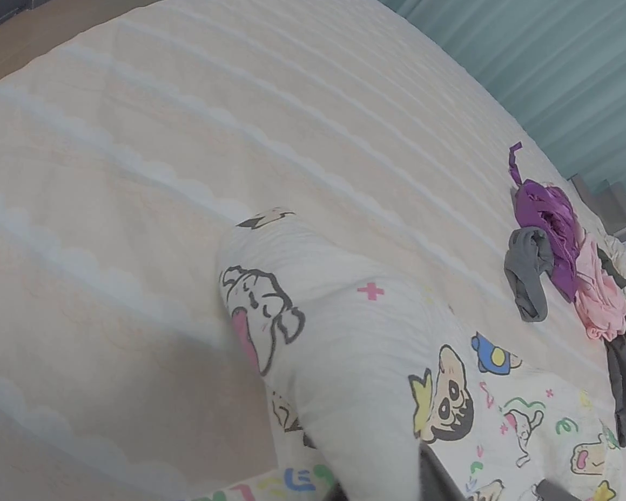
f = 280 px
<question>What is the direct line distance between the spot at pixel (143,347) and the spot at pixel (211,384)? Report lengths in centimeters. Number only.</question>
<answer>3.9</answer>
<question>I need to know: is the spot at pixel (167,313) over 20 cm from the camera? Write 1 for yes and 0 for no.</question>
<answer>0</answer>
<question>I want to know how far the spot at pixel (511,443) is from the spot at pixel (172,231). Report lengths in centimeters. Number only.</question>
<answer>23.4</answer>
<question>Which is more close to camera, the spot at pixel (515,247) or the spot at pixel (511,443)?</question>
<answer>spot at pixel (511,443)</answer>
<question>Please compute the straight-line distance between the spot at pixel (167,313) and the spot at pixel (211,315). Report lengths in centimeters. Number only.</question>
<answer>2.3</answer>
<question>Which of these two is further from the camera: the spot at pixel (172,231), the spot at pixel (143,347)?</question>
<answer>spot at pixel (172,231)</answer>
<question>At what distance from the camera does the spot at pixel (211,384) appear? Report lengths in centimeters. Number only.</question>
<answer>13.1</answer>
